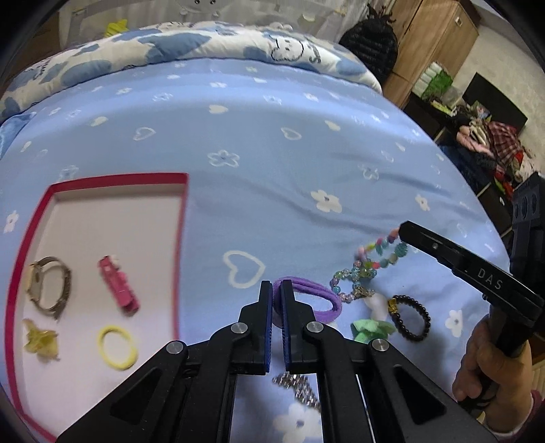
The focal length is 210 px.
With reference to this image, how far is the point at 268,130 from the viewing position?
1.025ft

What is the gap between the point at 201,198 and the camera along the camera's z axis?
208 mm

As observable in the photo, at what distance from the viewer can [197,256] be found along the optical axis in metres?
0.173

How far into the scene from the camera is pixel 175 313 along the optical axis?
0.139m

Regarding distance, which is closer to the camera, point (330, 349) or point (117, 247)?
point (330, 349)

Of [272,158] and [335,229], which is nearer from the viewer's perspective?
[335,229]

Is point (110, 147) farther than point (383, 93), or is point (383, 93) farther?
point (383, 93)

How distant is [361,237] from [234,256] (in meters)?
0.147

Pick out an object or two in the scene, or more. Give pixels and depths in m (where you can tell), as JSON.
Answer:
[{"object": "wristwatch", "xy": [51, 286]}, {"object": "blue bedsheet", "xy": [272, 177], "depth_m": 0.252}, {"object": "red-rimmed box", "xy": [180, 208], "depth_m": 0.192}, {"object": "pink hair clip", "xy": [118, 289], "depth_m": 0.126}, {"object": "black bead bracelet", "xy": [410, 318]}, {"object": "yellow flower clip", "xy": [40, 339]}]

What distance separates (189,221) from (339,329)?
0.170m

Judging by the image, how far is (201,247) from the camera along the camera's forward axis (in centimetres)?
17.9

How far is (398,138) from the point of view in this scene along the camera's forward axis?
1.633 ft

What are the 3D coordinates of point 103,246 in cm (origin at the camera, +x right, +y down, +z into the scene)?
(-16.4, 1.2, 15.0)

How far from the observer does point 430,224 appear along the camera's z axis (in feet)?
0.978

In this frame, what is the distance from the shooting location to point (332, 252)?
0.211 meters

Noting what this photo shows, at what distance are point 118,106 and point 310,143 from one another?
39.6 centimetres

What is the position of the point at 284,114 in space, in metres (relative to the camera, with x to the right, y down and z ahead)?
(0.018, -0.231, 0.363)

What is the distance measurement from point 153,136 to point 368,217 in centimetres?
32.6
